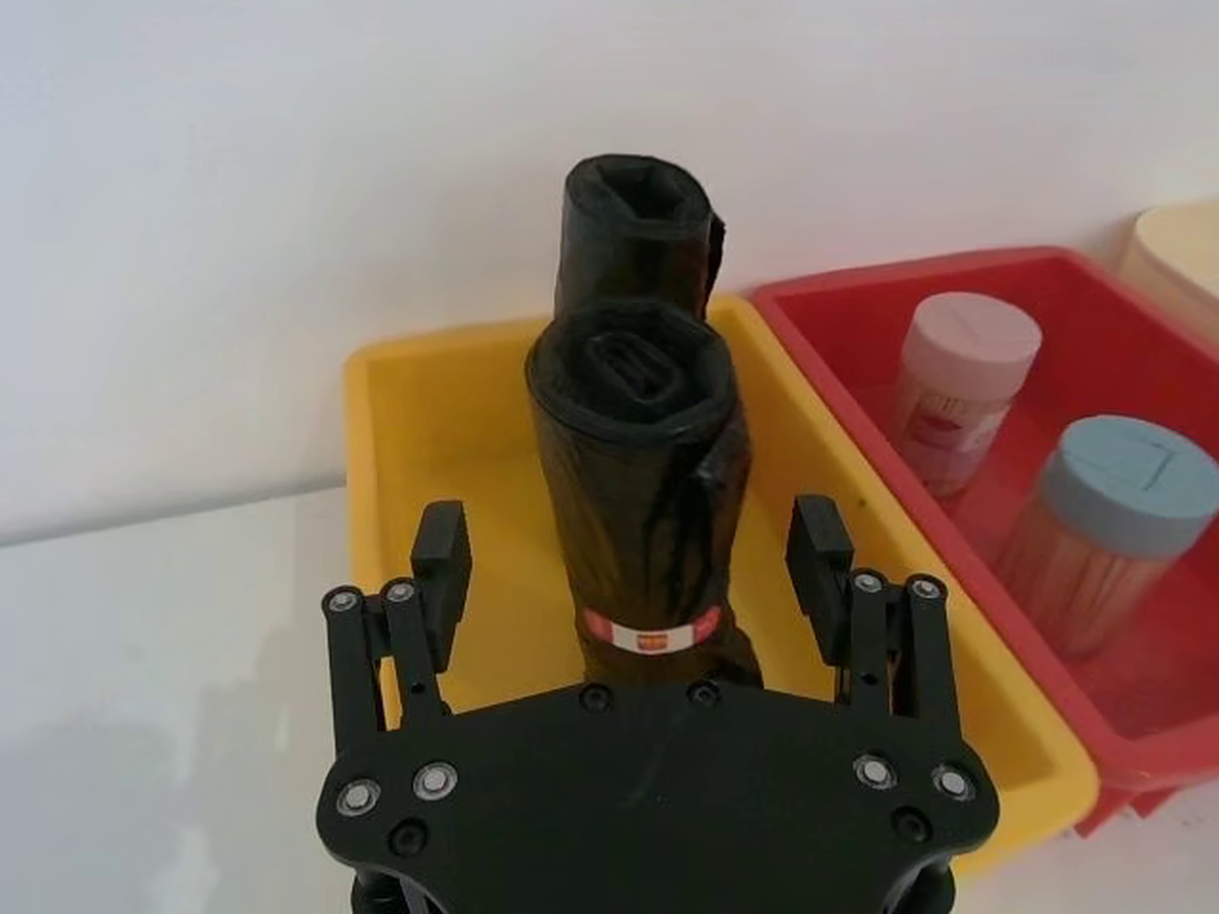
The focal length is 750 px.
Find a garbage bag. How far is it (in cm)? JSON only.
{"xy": [633, 381], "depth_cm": 14.7}
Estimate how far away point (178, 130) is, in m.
0.244
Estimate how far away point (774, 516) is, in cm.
33.4
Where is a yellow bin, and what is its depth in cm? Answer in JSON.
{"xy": [439, 404], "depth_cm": 33.7}
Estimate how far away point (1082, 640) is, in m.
0.280
